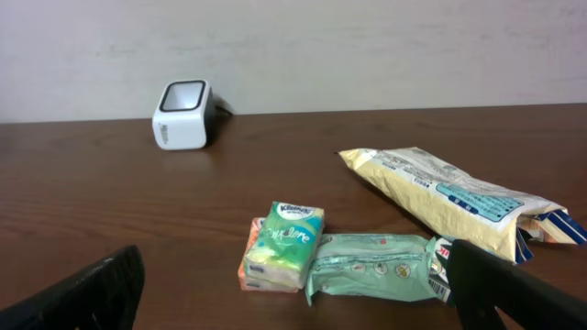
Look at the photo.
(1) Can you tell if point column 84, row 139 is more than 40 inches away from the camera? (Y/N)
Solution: N
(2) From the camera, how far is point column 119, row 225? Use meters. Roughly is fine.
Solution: 0.37 meters
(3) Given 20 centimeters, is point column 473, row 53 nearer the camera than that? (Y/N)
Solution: N
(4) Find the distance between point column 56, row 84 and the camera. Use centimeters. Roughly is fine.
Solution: 62 centimeters
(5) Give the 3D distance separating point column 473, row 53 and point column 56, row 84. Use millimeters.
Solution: 834 millimeters
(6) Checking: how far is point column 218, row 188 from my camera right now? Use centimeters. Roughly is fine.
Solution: 41 centimeters
